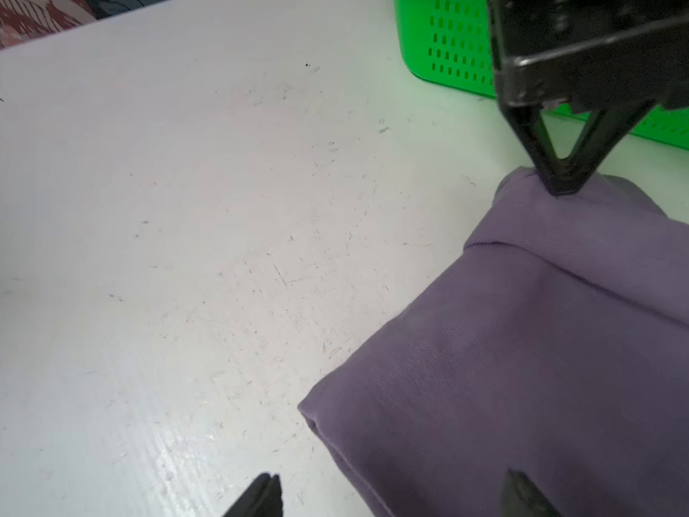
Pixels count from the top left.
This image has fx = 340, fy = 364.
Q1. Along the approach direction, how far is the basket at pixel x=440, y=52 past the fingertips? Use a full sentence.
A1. Depth-wise, along the approach, the basket at pixel x=440, y=52 lies in front of the fingers by 26.8 centimetres.

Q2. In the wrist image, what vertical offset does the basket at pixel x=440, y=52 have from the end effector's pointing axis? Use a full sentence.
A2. The vertical component of the basket at pixel x=440, y=52's offset from the gripper axis, in the wrist image, is 12.5 centimetres up.

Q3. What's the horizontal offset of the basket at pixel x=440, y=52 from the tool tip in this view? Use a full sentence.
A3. Laterally, the basket at pixel x=440, y=52 lies away from the gripper tips by 4.3 centimetres to the right.

